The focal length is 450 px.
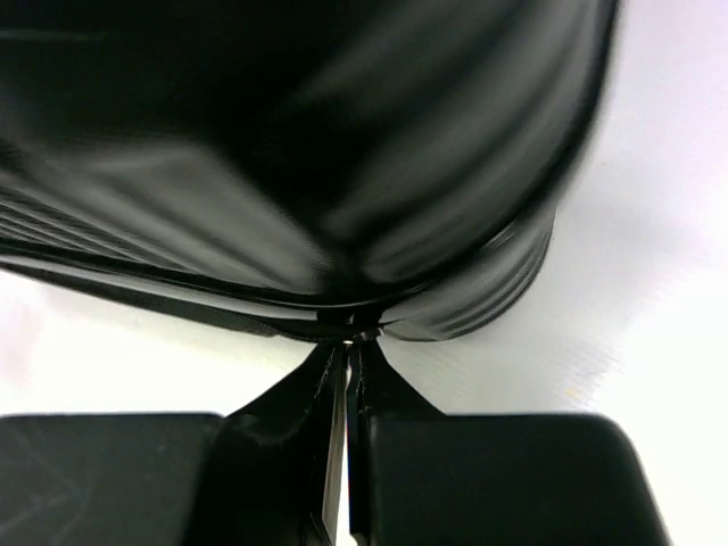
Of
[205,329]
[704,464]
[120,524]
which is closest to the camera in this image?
[120,524]

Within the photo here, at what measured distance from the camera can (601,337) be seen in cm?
19.8

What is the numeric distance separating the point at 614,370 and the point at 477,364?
0.059 m

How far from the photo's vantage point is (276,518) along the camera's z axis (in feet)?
0.163

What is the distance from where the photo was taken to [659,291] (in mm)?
195

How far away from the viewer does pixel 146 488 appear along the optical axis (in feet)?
0.098

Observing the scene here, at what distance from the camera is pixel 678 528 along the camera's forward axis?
169 mm

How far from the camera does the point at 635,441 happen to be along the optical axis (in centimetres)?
18.2

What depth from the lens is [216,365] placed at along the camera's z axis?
27.0 centimetres

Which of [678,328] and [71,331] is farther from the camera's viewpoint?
[71,331]

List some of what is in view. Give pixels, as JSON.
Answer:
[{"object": "luggage", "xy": [284, 148]}]

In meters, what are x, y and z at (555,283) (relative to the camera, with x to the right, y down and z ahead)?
(0.089, 0.004, 0.212)

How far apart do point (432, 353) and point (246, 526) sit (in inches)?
7.50

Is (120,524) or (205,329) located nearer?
(120,524)

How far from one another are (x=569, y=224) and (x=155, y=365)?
25.8cm

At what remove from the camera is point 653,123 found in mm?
215

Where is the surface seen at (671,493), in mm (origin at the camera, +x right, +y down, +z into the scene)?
(119, 84, 173)

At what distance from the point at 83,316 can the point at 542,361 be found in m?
0.311
